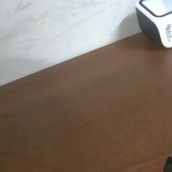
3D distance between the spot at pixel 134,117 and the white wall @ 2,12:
40.3 cm.
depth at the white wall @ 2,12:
54.4 cm.
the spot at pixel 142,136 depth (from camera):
33.2 cm.
